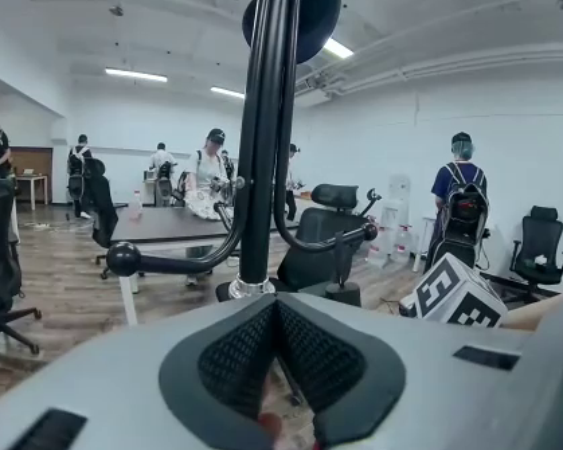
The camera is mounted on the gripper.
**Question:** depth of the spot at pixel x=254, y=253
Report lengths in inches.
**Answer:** Its depth is about 8.7 inches.

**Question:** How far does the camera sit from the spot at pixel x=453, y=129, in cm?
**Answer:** The spot at pixel x=453, y=129 sits about 227.0 centimeters away.

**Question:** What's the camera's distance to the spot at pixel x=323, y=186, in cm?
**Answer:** About 140.9 centimeters.

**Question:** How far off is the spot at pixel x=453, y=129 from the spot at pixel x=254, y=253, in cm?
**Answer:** Roughly 360.9 centimeters.

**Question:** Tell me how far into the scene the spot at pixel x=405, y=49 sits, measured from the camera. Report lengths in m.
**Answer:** I'd estimate 2.153 meters.

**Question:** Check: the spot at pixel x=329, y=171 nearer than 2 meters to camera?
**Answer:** no

